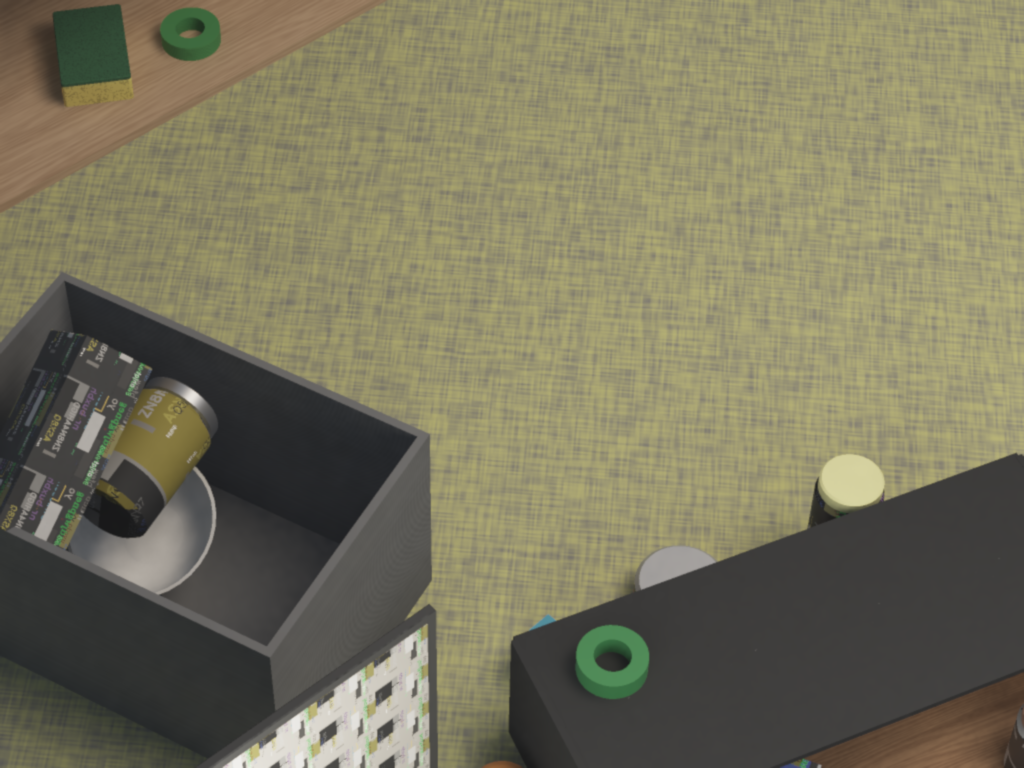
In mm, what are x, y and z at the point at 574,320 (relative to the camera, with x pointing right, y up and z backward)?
(62, 63, -2609)

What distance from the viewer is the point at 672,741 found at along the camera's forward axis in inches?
84.08

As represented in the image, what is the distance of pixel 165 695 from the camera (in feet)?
7.342

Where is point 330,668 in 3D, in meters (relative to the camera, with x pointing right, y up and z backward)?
(-0.156, -0.244, -2.241)

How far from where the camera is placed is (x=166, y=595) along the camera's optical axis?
239.0 centimetres

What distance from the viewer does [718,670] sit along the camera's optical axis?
7.151 ft

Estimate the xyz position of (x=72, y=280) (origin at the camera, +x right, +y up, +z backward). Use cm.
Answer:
(-39.4, 9.3, -234.1)

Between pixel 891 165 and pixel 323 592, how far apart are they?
0.913 m

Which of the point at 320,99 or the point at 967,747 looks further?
the point at 320,99

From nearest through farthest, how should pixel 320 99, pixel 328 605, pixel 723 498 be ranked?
pixel 328 605 → pixel 723 498 → pixel 320 99

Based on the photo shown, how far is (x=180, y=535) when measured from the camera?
2.366 meters

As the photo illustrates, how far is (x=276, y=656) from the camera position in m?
2.105

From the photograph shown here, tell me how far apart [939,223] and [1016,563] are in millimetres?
550

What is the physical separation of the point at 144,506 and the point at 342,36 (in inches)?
31.25

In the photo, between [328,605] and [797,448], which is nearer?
[328,605]

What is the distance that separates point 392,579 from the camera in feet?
7.549

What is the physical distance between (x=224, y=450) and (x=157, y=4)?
67.5 cm

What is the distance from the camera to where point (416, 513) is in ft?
7.512

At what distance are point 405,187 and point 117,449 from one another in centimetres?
58.1

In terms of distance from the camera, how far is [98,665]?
2.262 meters

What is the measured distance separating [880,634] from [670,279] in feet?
1.850

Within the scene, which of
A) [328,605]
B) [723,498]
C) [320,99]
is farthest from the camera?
[320,99]

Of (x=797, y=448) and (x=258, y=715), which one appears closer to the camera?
(x=258, y=715)
